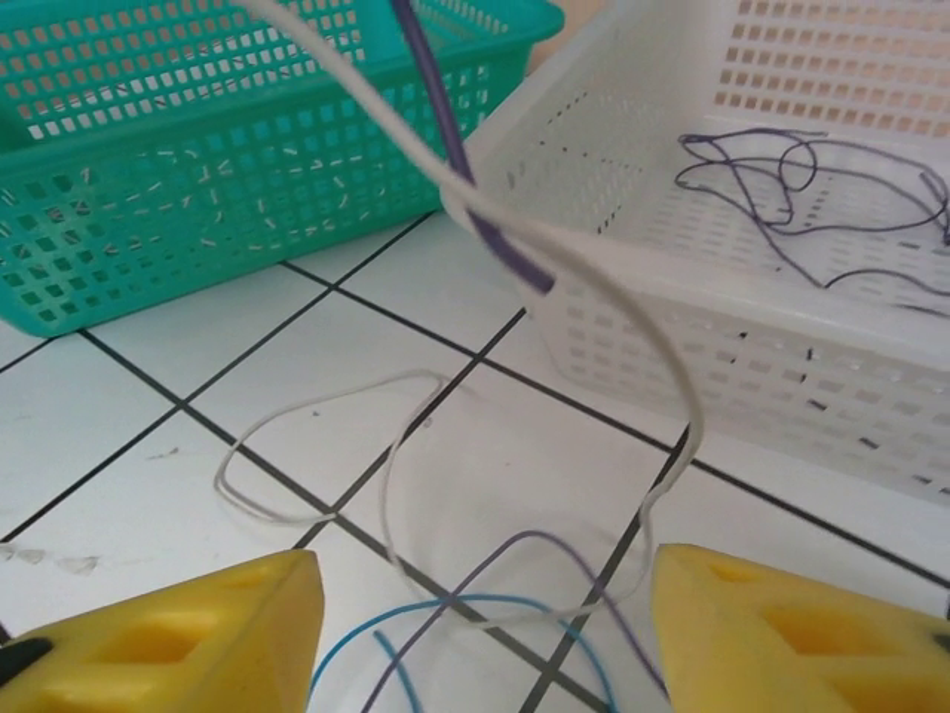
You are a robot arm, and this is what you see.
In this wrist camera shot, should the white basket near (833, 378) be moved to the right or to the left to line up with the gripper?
left
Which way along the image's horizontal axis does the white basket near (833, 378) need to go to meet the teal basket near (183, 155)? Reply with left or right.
left
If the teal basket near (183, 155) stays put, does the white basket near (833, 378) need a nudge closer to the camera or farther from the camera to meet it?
farther
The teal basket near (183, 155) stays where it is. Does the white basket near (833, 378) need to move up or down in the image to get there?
up
